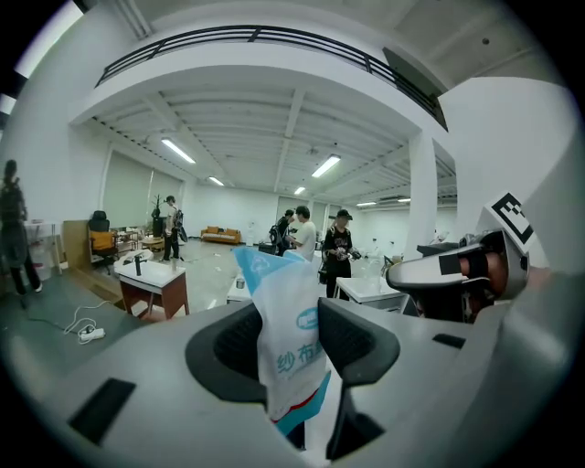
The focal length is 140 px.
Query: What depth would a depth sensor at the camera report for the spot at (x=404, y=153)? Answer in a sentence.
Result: In this image, the depth of the spot at (x=404, y=153) is roughly 1.93 m.
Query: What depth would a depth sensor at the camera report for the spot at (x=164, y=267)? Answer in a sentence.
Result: In this image, the depth of the spot at (x=164, y=267) is roughly 1.13 m.
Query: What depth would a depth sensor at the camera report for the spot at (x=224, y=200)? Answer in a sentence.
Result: In this image, the depth of the spot at (x=224, y=200) is roughly 5.47 m.
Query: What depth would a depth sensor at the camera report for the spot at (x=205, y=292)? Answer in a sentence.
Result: In this image, the depth of the spot at (x=205, y=292) is roughly 2.21 m.
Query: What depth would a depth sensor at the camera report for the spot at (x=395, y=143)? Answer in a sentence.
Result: In this image, the depth of the spot at (x=395, y=143) is roughly 1.91 m.
